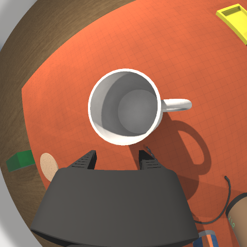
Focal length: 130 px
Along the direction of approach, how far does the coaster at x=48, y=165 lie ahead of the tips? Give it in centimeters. 8.6 cm.
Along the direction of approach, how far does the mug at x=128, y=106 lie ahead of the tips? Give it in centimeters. 7.7 cm.
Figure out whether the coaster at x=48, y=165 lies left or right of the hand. Left.
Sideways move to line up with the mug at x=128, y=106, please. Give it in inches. 0.6 in to the right.
